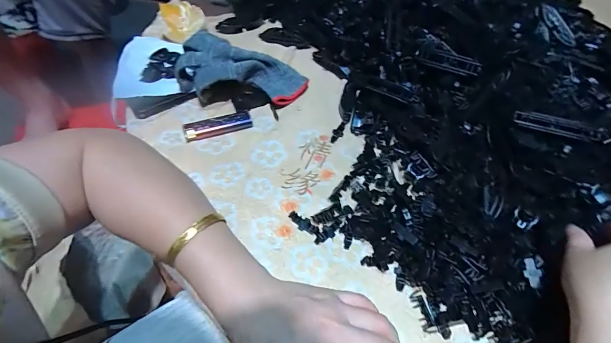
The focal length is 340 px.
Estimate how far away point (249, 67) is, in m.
0.401
